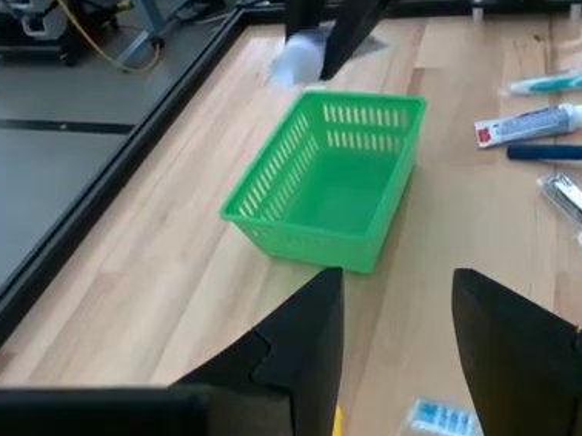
Prompt: If the camera turned toward the toiletry at column 551, row 120 and badly overshot, from which edge of the view would the toiletry at column 551, row 120 leave, left or right?
Response: left

Prompt: Swinging the camera right or left: which one points it more at the toiletry at column 551, row 120?
Response: right

